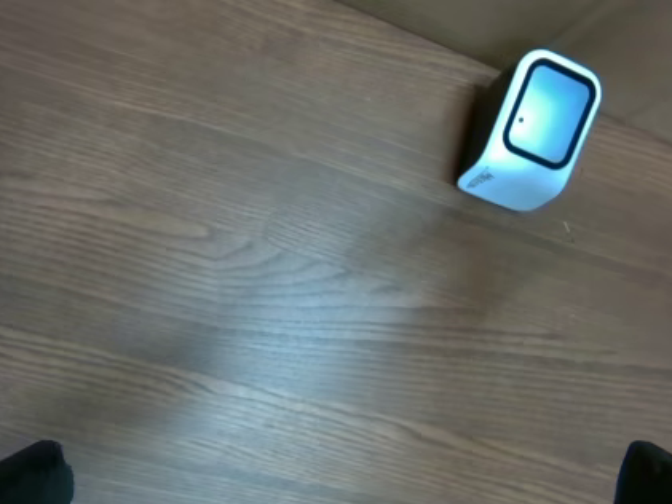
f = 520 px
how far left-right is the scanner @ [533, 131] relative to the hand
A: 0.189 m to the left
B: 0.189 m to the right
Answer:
B
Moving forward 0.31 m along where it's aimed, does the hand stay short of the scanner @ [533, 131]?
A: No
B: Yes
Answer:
B
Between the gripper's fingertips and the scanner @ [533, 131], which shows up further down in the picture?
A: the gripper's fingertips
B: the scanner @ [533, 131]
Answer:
A
